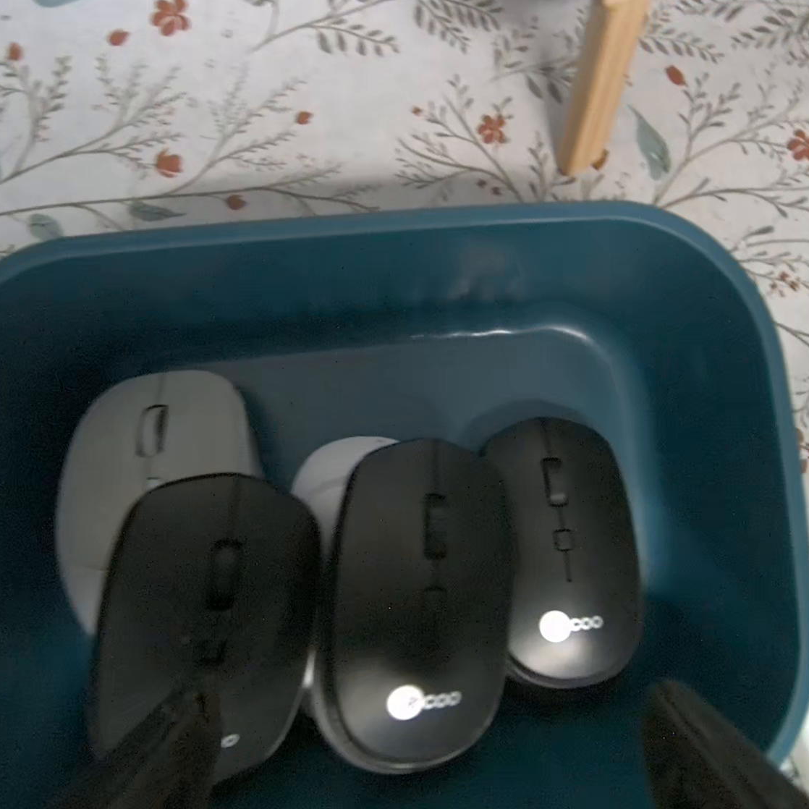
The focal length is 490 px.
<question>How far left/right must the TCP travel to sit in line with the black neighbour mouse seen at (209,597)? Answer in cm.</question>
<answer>My estimate is 5.7 cm left.</answer>
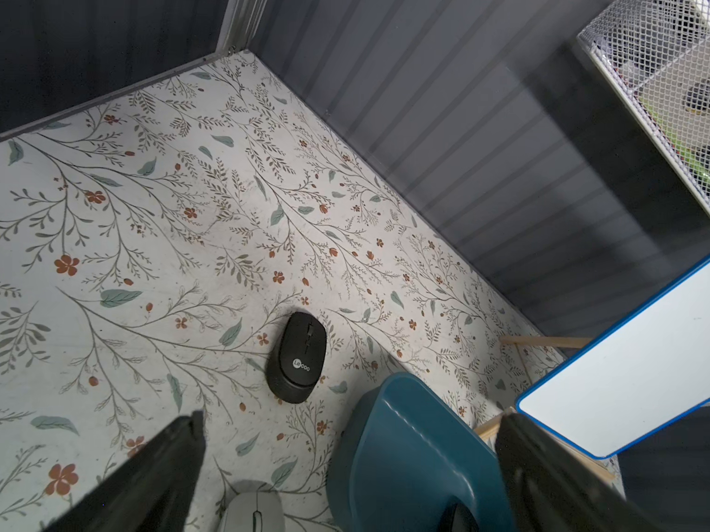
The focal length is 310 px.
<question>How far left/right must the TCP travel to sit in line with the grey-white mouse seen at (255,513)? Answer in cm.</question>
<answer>My estimate is 7.8 cm left.</answer>
